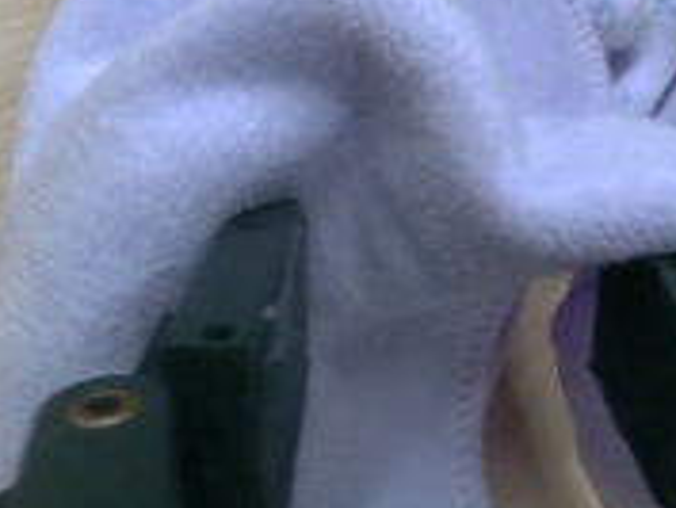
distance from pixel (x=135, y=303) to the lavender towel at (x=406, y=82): 39 millimetres
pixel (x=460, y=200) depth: 95 millimetres
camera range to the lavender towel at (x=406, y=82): 92 millimetres
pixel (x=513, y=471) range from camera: 185 millimetres
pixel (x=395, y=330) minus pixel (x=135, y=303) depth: 30 millimetres
